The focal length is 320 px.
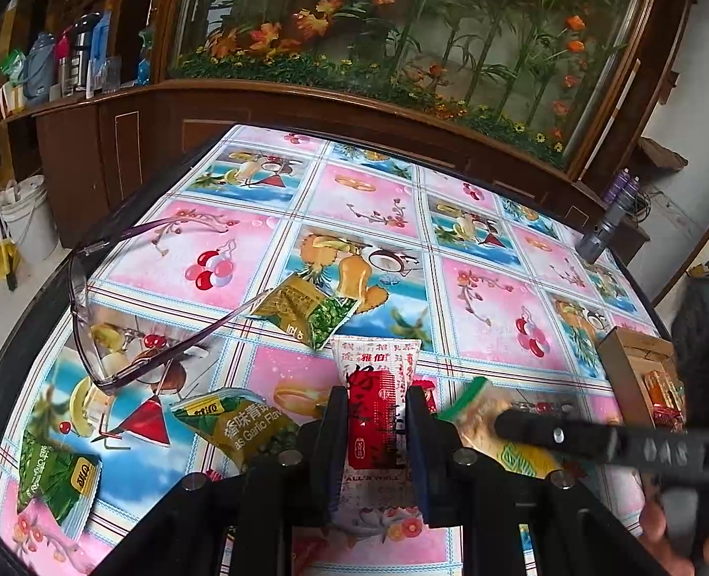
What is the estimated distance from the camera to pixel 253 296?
0.232m

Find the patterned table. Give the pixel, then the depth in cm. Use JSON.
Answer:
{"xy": [483, 294], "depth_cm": 30.1}

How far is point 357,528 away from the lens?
13.3cm

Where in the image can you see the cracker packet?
(488,414)

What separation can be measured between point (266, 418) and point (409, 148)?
1179mm

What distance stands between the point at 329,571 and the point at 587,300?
441 mm

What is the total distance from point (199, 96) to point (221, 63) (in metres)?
0.148

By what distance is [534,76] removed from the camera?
0.973 meters

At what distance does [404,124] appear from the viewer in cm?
106.8

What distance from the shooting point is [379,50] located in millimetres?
948

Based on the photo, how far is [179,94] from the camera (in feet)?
2.980

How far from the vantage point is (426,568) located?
11.9 centimetres

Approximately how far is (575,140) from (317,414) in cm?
158.2

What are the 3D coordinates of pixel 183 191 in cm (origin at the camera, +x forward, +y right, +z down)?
(31.5, -19.4, -11.2)

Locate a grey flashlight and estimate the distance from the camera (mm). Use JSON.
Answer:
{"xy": [608, 221], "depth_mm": 421}

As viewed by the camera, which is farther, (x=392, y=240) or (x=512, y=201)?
(x=512, y=201)

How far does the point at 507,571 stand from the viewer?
35 millimetres

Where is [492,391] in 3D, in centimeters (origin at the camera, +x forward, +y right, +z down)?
(21.2, 10.2, 7.6)

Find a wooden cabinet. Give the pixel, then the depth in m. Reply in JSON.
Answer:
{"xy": [274, 117], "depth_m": 1.028}

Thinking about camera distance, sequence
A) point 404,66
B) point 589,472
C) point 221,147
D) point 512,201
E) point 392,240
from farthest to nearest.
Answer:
1. point 404,66
2. point 512,201
3. point 221,147
4. point 392,240
5. point 589,472

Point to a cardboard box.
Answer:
(639, 378)

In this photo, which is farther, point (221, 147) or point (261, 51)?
point (261, 51)
